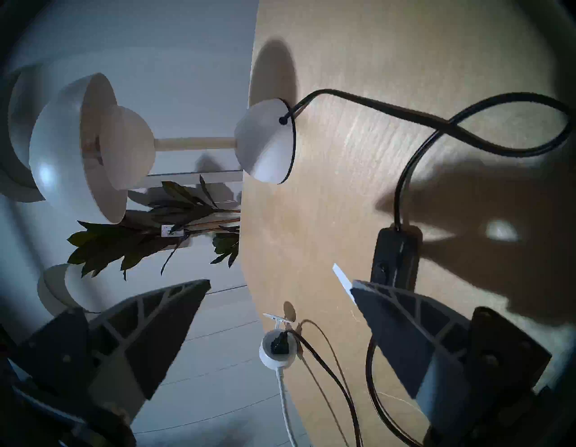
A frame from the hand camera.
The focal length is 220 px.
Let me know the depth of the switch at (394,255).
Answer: 13.7 centimeters
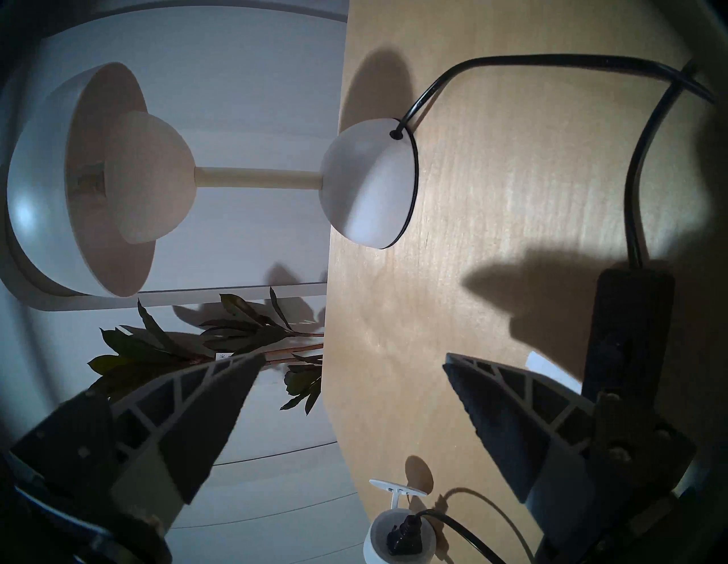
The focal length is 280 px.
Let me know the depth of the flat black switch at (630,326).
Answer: 7.2 centimeters
